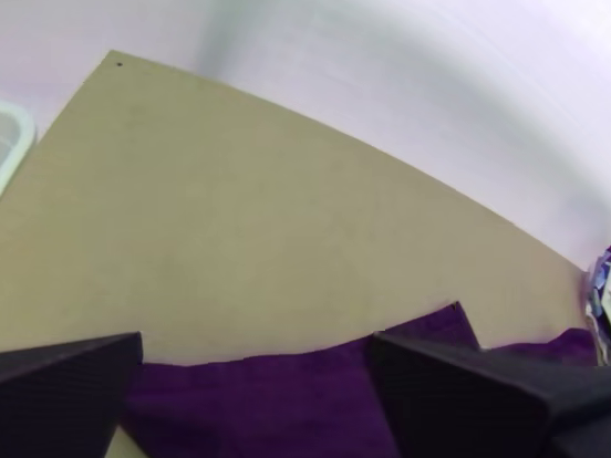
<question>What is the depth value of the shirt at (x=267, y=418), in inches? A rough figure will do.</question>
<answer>10 inches.</answer>
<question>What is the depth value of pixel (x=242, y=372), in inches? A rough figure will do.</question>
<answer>11 inches.</answer>
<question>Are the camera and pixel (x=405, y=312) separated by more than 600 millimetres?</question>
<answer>No.</answer>
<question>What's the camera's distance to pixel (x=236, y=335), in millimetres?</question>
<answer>289 millimetres.</answer>
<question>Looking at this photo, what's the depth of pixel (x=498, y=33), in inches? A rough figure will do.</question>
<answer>17 inches.</answer>
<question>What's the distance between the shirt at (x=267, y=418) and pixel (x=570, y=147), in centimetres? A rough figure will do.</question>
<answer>68 centimetres.</answer>
